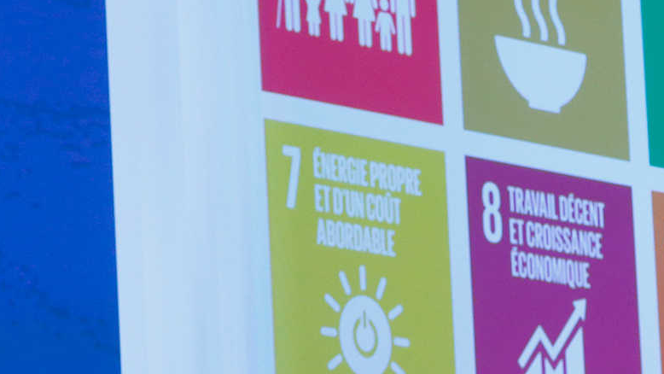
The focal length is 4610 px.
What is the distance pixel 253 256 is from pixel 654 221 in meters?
1.45

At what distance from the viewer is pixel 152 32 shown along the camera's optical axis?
8449 millimetres

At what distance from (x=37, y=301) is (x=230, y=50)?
90cm

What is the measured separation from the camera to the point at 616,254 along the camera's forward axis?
9651mm

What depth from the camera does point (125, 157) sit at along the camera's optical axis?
8.30m

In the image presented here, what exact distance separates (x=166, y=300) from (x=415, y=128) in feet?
3.42

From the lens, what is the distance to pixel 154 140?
837 cm

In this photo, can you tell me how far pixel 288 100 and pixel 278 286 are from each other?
38 centimetres

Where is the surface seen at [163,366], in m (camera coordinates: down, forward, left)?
(0.32, 8.20, 0.30)

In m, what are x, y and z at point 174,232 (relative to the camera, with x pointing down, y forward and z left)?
(0.08, 8.35, 0.28)

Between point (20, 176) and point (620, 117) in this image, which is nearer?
point (20, 176)

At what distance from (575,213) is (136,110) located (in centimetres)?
149

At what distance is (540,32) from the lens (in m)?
9.66

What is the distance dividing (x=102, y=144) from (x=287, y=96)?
0.66 metres

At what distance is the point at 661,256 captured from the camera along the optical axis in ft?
32.1

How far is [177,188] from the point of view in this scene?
838 cm

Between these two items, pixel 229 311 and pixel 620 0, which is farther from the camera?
pixel 620 0

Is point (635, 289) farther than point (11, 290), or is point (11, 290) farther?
point (635, 289)

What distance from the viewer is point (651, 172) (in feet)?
32.3

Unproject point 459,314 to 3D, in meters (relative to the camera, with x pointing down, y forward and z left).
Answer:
(0.25, 9.16, -0.25)

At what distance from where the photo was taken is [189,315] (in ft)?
27.2
